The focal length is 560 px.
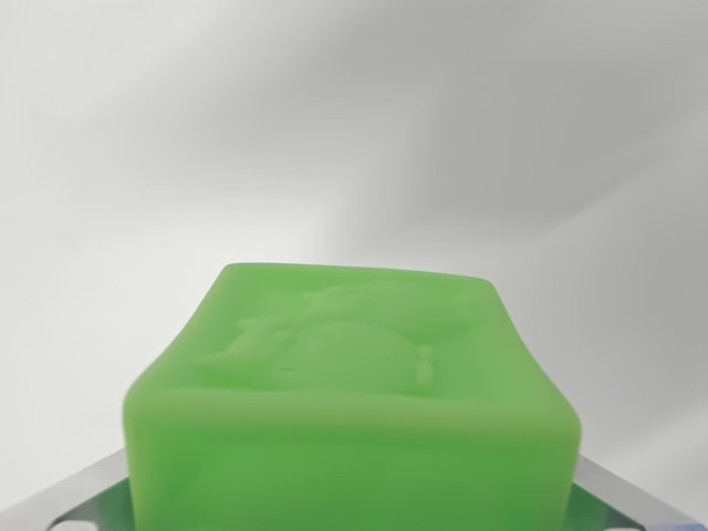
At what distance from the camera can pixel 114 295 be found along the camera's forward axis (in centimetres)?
22.4

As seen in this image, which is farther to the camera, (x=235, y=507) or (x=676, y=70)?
(x=676, y=70)

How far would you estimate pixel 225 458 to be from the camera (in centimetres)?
7.4

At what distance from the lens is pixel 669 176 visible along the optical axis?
207 millimetres

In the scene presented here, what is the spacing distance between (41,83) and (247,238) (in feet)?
0.294

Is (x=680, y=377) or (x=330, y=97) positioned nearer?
(x=330, y=97)

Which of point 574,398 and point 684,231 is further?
point 574,398

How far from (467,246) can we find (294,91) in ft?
0.283

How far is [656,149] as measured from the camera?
0.205 m

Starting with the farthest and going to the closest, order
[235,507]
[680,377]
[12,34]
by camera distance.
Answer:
[680,377] → [12,34] → [235,507]

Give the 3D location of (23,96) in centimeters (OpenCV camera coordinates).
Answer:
(-12.2, -6.1, 20.2)

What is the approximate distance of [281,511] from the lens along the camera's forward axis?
7.7 centimetres

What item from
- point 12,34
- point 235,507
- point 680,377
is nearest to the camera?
point 235,507

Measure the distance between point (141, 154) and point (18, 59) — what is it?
0.052 meters

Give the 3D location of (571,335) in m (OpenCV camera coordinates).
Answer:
(0.084, 0.028, 0.227)

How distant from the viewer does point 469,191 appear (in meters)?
0.210

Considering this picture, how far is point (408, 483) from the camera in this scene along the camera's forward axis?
7.6cm

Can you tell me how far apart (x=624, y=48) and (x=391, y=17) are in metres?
0.081

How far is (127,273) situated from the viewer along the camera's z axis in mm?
222

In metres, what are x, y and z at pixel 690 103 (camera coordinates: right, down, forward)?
(0.116, -0.058, 0.200)

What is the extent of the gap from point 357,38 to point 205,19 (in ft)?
0.173

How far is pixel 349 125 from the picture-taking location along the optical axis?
0.204 m

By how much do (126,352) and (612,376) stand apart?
20.0 centimetres
